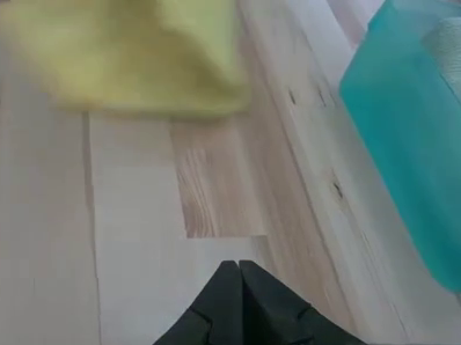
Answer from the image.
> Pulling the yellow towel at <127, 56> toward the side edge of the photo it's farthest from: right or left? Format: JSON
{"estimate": "right"}
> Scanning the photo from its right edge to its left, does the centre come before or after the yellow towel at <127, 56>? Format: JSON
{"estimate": "before"}
